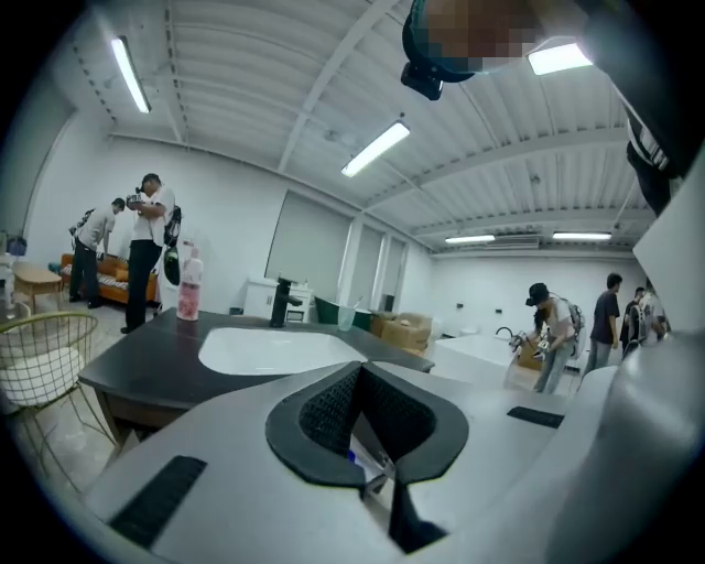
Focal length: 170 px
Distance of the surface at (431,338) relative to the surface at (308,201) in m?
approx 4.47 metres
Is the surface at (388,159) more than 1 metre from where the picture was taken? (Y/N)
Y
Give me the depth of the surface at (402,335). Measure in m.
The surface at (402,335) sits about 2.59 metres away.
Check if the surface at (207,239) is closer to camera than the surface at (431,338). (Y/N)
Y
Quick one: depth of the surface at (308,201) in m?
It's 3.07 metres away.
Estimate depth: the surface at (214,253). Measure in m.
It's 2.22 metres away.
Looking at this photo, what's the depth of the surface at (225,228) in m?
2.28 metres, roughly.
